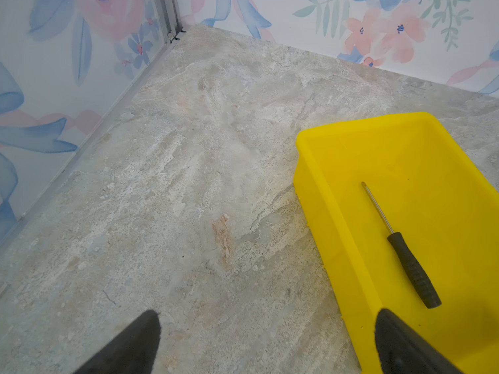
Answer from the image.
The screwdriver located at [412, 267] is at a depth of 23.6 cm.
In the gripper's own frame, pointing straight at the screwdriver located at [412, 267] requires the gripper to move down.
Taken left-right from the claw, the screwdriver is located 15.6 cm to the right.
